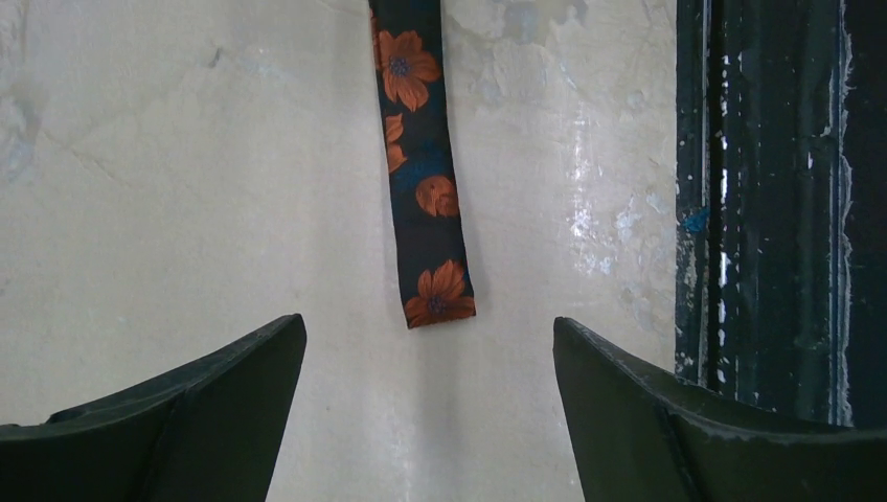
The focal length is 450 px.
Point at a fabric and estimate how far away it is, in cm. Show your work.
Pixel: (405, 20)
Opposite edges: (387, 164), (450, 157)
Size in the image = sqrt((450 - 387)**2 + (164 - 157)**2) = 63 px
True size ~ 3.3 cm
Distance = focal length * true size / size in the image = 450 * 3.3 / 63 = 23.6 cm
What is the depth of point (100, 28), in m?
0.244
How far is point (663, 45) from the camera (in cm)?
25.2
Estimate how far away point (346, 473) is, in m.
0.236
